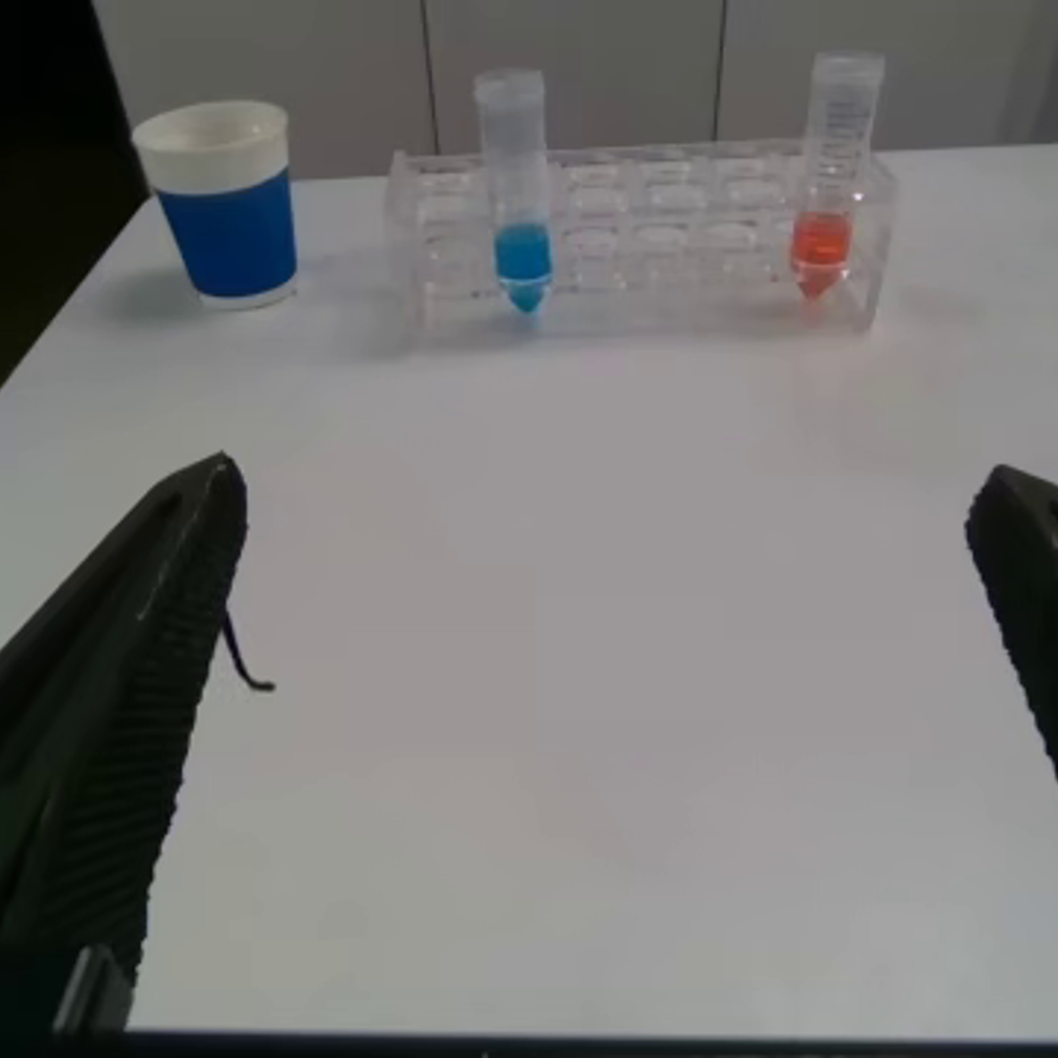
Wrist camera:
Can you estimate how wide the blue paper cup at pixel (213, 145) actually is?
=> 6.6 centimetres
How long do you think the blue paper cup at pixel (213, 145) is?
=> 10.7 centimetres
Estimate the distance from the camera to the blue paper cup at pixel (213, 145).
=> 50.2 centimetres
